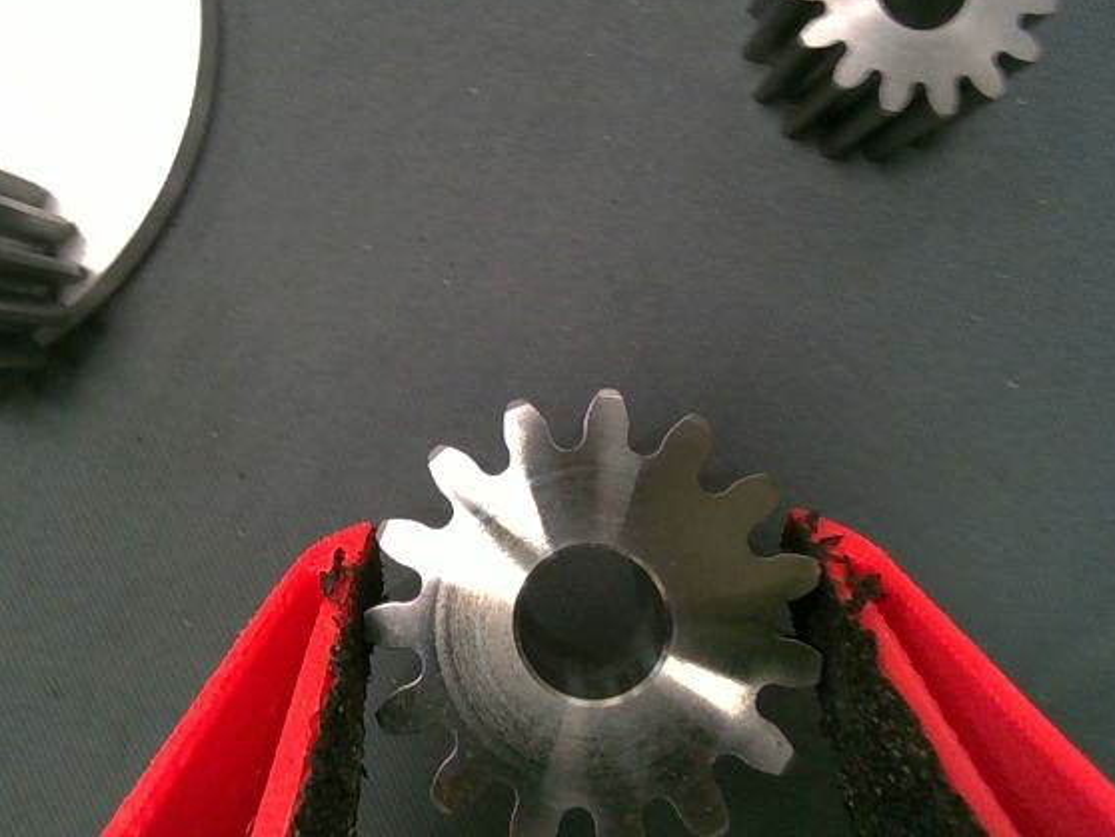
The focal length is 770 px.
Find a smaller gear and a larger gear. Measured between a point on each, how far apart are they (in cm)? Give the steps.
Smaller gear: pixel (900, 2), depth ≈ 13.0 cm
Larger gear: pixel (584, 728), depth ≈ 7.6 cm
Difference in the image plane ≈ 11.3 cm
Depth difference = 13.0 - 7.6 = 5.4 cm
Total distance = √(difference in the image plane² + depth difference²) = √(11.3² + 5.4²) = 12.5 cm
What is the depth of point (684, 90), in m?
0.143
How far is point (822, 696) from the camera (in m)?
0.084
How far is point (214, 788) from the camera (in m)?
0.062
